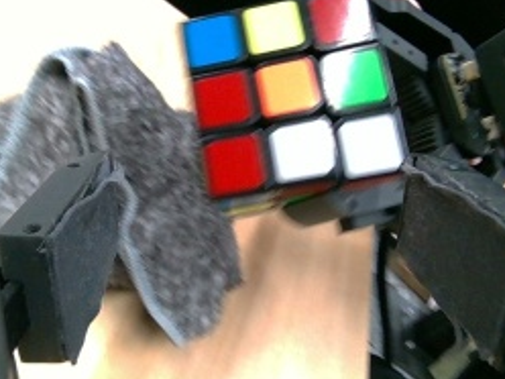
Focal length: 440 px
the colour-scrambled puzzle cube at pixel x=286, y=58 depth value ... 0.136 m
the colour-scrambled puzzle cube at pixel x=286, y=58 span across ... 0.060 m
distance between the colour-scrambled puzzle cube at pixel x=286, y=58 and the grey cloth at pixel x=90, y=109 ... 0.098 m
